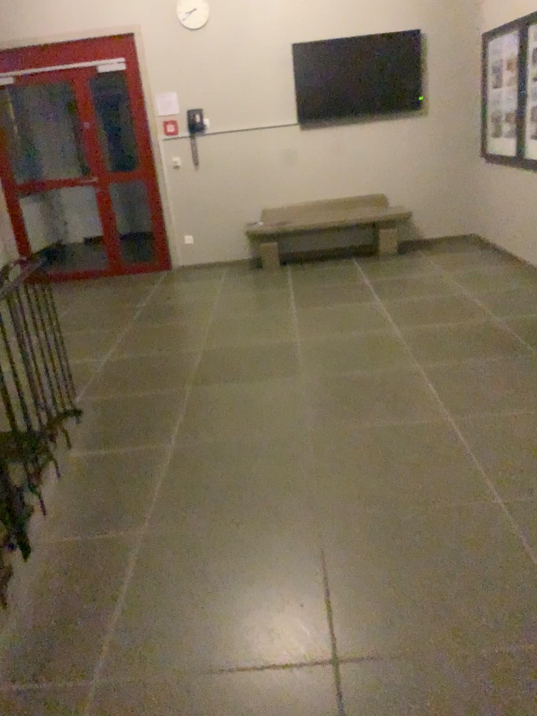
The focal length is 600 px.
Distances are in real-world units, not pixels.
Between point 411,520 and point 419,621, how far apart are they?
0.48m

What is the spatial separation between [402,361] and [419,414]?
70 cm

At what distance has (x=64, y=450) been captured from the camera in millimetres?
3002

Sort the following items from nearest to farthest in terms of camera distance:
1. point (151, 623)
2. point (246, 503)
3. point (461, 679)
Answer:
point (461, 679)
point (151, 623)
point (246, 503)

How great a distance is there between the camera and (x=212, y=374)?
12.4ft

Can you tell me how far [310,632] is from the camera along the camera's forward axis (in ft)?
5.88

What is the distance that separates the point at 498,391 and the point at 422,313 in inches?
55.2

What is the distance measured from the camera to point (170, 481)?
8.72 feet

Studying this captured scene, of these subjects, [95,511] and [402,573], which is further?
[95,511]

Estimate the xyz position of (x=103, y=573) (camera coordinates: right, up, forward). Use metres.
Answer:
(-0.58, -0.79, 2.13)

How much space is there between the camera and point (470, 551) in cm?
204

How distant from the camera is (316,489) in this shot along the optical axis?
2.49m

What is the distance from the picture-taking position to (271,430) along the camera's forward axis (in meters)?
3.01

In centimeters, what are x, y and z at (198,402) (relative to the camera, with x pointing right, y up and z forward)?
(-39, -30, 340)

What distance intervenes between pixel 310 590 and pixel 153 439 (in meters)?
1.35

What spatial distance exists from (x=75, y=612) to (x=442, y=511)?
134 centimetres

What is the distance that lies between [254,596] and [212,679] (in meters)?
0.33

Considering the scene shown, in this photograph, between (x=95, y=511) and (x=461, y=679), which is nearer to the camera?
(x=461, y=679)

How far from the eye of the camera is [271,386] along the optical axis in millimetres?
3512

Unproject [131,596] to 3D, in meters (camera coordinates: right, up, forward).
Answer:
(-0.45, -0.82, 2.01)

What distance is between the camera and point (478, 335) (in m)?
3.89

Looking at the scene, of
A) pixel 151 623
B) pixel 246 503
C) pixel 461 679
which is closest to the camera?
pixel 461 679
